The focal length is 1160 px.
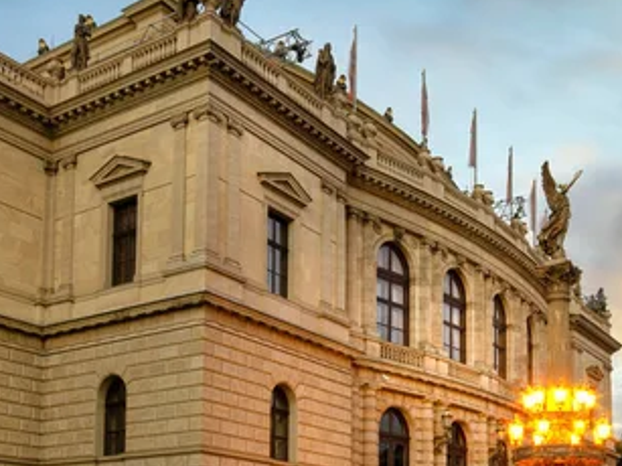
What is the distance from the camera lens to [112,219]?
3629 centimetres

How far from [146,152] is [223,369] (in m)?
7.19

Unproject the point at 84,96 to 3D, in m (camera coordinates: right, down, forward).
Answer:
(-7.06, -4.25, 37.00)

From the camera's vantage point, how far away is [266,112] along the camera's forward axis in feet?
121

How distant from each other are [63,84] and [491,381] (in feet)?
75.8

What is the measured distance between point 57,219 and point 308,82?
12.4 metres

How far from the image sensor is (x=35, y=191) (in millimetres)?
37464

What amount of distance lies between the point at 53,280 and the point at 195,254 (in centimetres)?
617

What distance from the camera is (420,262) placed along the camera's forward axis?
1855 inches

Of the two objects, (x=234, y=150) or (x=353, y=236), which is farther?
(x=353, y=236)

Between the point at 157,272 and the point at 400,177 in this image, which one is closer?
the point at 157,272

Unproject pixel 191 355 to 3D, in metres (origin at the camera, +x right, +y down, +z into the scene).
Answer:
(-3.31, 3.41, 32.39)

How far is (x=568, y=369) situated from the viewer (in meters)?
31.1

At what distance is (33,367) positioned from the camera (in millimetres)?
35993

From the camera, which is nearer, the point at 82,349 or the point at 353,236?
the point at 82,349

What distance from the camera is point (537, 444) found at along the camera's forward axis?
102 feet

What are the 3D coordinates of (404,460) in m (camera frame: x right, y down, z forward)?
(3.64, 8.90, 45.02)

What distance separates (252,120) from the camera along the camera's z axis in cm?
3619

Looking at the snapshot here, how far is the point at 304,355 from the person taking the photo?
37.5m

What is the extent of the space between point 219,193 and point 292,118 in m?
5.08

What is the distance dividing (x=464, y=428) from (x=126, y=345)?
1916 centimetres
